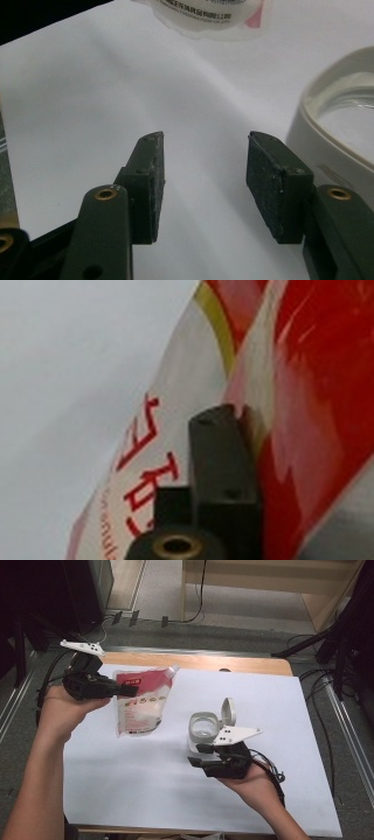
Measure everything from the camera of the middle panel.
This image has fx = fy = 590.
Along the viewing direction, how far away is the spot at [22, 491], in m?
Estimated at 0.336 m.

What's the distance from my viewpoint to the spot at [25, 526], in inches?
Maybe 12.8 in.

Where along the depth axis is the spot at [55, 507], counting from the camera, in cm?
Around 33.7 cm.

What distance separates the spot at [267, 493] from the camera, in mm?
Somewhere near 86 mm.

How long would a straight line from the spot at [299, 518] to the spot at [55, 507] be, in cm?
Just about 27.8 cm.

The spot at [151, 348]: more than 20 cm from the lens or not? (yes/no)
Yes

